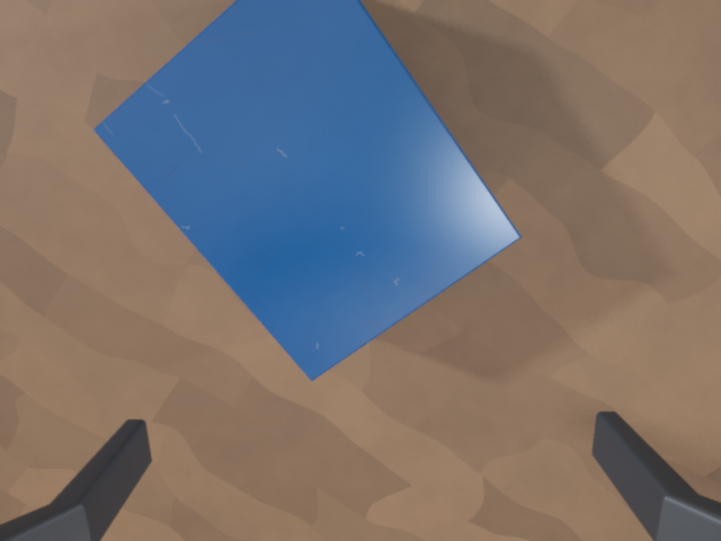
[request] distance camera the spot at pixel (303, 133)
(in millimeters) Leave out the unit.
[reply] 152
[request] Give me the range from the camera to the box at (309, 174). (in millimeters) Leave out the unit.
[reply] 155
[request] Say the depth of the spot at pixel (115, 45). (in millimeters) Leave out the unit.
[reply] 199
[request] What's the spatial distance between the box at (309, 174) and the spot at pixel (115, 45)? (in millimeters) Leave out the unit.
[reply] 110
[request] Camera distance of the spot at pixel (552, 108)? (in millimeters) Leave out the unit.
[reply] 202
